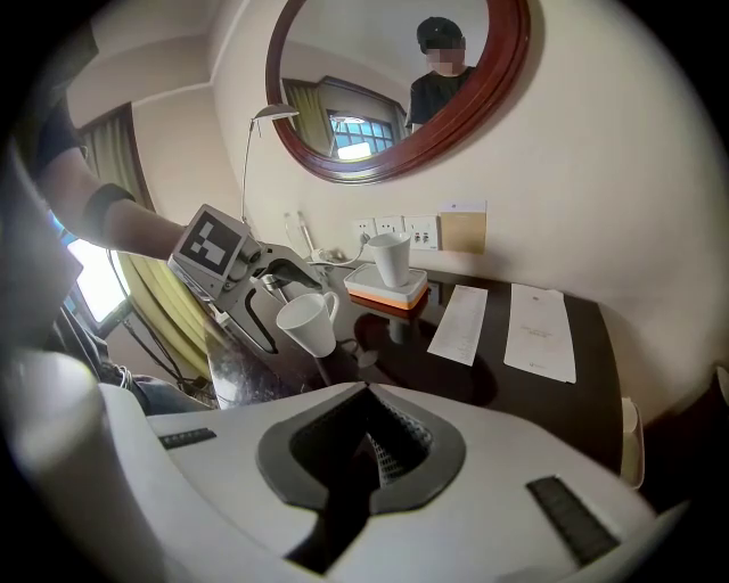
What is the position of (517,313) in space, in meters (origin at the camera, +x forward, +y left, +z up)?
(0.255, -0.272, -0.034)

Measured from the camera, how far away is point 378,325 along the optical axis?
13.06 inches

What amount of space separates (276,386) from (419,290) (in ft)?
1.08

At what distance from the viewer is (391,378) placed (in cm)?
23.6

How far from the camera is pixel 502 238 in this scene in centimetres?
29.8

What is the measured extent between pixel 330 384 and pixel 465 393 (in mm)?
196

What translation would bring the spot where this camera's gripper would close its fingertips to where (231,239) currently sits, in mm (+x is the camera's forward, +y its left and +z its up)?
(48, 145, 115)

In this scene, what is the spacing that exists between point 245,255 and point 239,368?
0.28m

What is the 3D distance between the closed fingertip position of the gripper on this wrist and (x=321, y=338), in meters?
0.17

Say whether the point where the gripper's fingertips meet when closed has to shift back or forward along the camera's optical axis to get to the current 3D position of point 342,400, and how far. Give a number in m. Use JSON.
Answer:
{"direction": "back", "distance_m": 0.022}

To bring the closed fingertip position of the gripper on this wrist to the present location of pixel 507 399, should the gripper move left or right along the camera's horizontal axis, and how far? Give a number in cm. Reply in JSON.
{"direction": "right", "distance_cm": 18.3}

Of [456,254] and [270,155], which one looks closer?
[456,254]

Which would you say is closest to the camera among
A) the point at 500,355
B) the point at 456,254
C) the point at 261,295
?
the point at 500,355

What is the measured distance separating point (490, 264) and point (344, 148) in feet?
1.58

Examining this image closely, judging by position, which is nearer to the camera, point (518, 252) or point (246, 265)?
point (246, 265)

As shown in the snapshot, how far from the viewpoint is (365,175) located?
1.272ft

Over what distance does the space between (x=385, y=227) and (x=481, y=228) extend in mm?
251

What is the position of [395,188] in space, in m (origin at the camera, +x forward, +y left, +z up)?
(0.385, -0.067, 0.267)

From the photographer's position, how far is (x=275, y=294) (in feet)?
1.82

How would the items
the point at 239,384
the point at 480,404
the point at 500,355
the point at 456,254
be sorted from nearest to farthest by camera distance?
the point at 480,404
the point at 500,355
the point at 239,384
the point at 456,254

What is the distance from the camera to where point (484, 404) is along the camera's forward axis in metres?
0.17

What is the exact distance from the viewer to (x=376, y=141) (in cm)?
32.5

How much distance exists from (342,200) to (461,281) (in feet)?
1.43

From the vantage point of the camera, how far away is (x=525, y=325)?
0.23 metres

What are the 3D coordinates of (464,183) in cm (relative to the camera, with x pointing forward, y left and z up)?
(28.8, -19.4, 22.8)

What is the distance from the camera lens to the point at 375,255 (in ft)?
1.03

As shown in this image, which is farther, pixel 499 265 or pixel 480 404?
pixel 499 265
